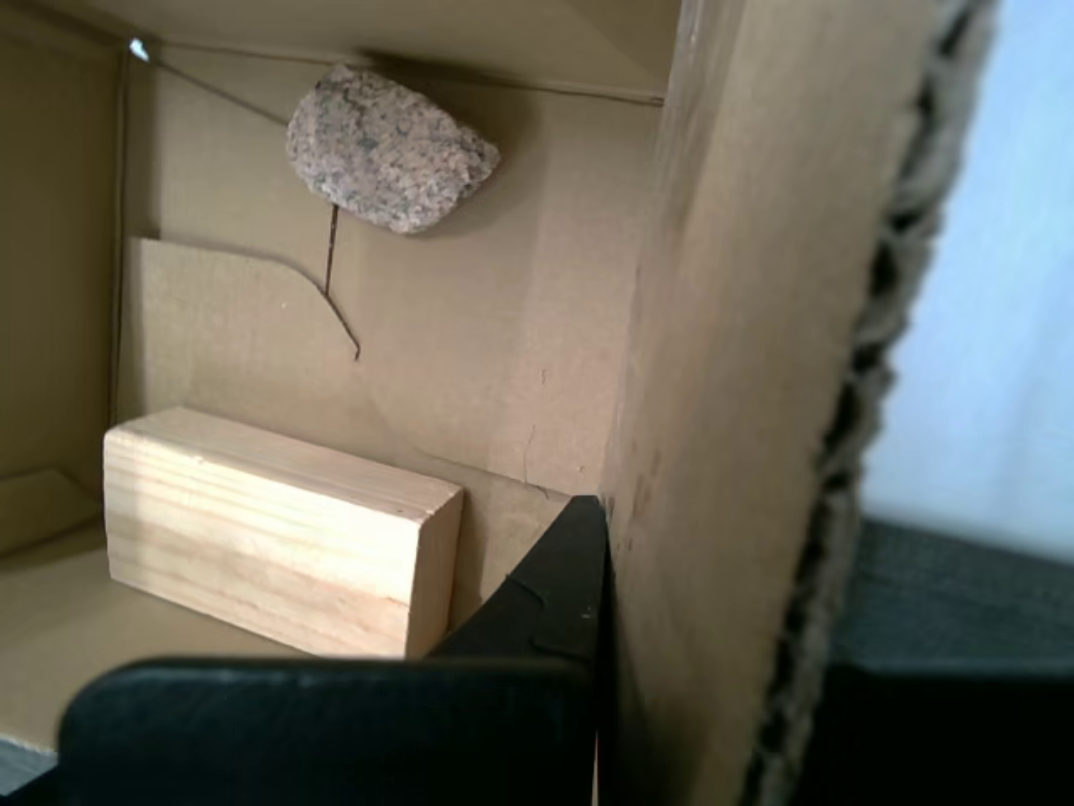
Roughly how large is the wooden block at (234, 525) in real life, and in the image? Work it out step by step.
Actual span ≈ 12.8 cm
Endpoints: (106, 489), (450, 587)
Span in pixels = √((450 - 106)² + (587 - 489)²) = 358 px
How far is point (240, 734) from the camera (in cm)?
3.4
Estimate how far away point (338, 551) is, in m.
0.21
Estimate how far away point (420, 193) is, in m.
0.20
